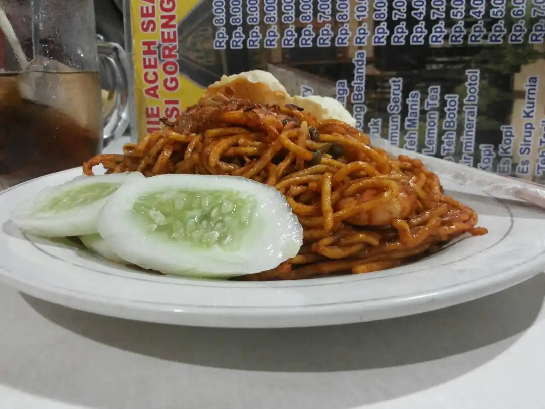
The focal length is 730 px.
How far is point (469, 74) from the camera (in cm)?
50.6
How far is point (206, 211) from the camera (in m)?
0.269
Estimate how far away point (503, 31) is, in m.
0.495
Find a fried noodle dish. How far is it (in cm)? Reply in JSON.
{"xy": [309, 177], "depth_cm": 30.8}
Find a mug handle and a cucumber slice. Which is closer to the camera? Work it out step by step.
Mug handle: pixel (119, 88), depth ≈ 51.2 cm
Cucumber slice: pixel (200, 225), depth ≈ 26.5 cm
Comparison: 26.5 < 51.2
Closer to the camera: cucumber slice
